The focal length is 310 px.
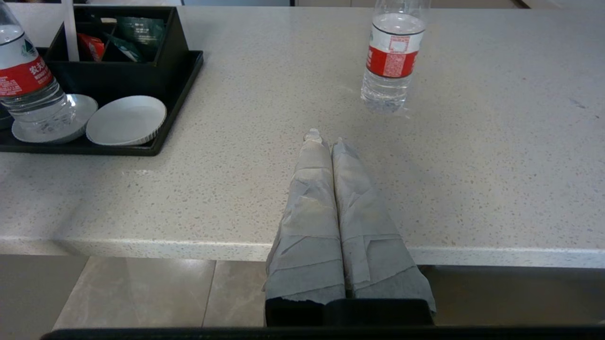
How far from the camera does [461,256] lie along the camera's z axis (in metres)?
0.32

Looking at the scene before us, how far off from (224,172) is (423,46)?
440 mm

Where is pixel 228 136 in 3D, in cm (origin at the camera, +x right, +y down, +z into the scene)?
(-10.1, -4.7, 41.3)

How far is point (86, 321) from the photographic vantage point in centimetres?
101.5

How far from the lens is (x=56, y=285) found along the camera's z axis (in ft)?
3.43

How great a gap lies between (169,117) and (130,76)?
8.5 centimetres

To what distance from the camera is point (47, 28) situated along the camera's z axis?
59.9cm

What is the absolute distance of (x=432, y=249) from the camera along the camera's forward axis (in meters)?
0.31

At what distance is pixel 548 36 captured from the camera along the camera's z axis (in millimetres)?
591

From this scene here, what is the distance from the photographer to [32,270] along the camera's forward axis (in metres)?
1.06

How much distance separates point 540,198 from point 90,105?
601 millimetres

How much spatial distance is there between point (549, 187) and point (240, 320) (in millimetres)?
968

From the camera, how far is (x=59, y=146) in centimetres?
38.9

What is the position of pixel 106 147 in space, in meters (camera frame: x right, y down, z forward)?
(-0.250, -0.030, 0.384)

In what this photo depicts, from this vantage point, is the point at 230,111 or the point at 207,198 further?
the point at 230,111

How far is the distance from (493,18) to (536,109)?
0.988ft

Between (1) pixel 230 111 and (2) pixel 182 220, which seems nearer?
(2) pixel 182 220

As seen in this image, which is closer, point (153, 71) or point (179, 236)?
point (179, 236)

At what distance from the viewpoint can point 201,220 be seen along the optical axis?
33.0 centimetres

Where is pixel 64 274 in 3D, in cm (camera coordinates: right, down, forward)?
(-84.8, 37.1, 107.3)

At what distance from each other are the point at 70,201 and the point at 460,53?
0.64 m
